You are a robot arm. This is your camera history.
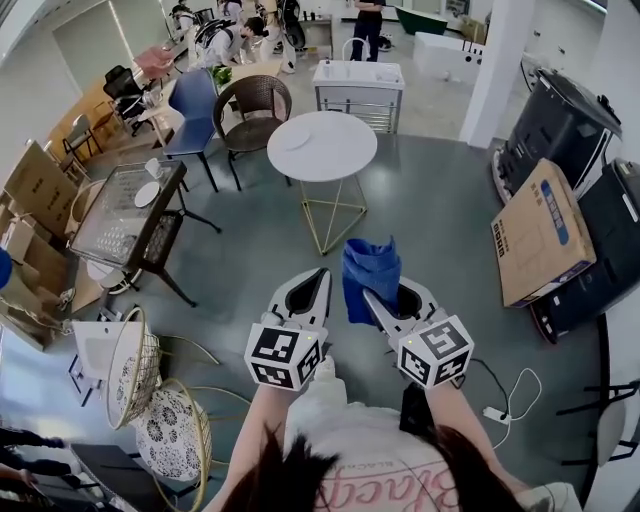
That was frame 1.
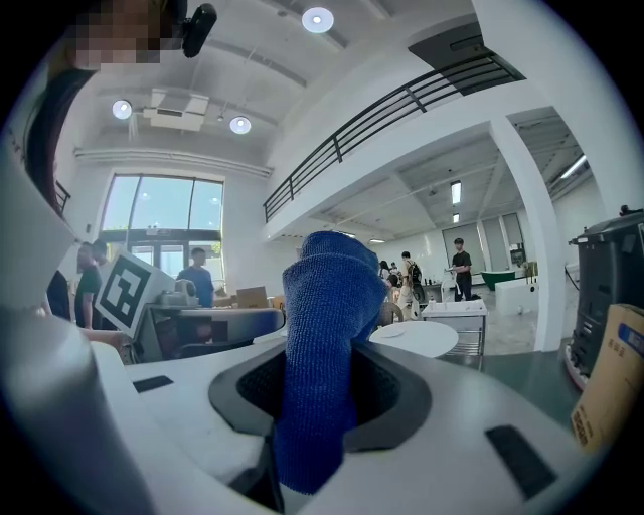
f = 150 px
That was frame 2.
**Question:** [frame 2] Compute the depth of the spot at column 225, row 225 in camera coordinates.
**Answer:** 3.79 m

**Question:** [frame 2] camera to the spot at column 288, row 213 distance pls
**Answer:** 3.29 m

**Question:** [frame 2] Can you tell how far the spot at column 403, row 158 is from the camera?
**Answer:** 1.53 m

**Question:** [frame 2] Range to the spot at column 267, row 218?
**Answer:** 4.53 m

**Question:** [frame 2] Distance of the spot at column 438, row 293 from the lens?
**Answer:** 3.35 m

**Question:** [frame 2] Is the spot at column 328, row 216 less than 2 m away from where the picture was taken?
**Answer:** No

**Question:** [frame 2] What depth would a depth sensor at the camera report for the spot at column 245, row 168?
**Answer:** 4.05 m

